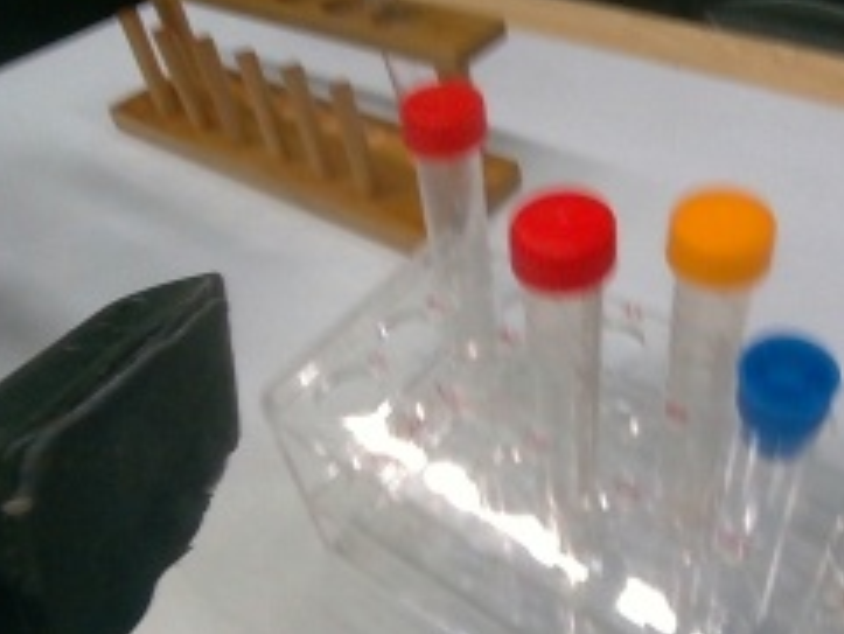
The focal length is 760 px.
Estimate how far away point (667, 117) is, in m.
0.410
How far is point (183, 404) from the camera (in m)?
0.076
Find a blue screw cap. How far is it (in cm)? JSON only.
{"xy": [786, 366], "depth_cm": 12.7}
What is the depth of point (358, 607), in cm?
22.0
